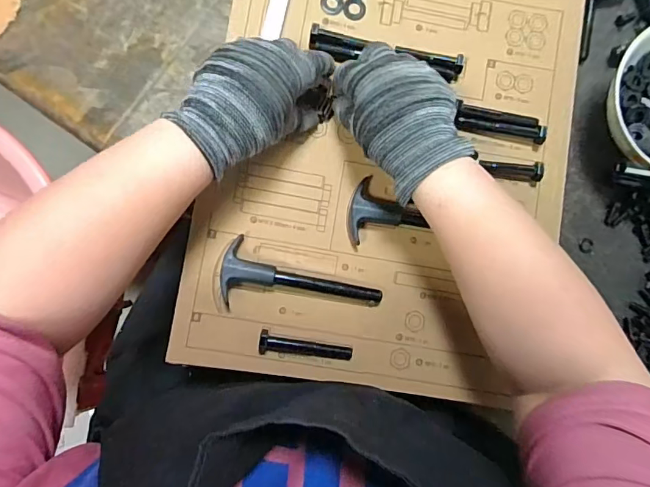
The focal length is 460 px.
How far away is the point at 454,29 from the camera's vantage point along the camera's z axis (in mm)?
418

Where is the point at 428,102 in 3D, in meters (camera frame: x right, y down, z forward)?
(0.072, -0.098, 0.323)

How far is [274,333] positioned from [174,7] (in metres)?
0.30

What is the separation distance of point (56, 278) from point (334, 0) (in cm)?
31.8

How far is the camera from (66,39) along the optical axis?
403 millimetres

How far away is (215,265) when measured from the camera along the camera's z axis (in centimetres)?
37.5

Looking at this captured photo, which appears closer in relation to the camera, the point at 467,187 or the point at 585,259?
the point at 467,187

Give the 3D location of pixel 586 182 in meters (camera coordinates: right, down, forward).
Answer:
(0.242, -0.056, 0.425)

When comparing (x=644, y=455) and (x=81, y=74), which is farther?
(x=81, y=74)

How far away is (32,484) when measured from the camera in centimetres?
20.2

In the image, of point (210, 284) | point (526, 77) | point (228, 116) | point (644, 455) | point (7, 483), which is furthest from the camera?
point (526, 77)

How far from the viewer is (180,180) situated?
29.8cm

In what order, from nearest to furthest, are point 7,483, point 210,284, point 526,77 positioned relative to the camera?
point 7,483
point 210,284
point 526,77

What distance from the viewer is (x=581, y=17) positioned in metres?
0.42

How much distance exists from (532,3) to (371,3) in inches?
5.74

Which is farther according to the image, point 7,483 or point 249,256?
point 249,256

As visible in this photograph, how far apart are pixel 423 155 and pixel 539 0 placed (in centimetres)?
23.3

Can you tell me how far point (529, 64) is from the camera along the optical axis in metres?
0.42

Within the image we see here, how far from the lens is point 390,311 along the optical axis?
384mm

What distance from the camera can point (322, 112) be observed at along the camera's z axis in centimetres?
39.4

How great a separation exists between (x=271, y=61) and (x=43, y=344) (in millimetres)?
227

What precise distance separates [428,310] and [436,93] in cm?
17.3

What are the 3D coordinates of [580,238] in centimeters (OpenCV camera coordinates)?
(23.5, -0.4, 42.0)
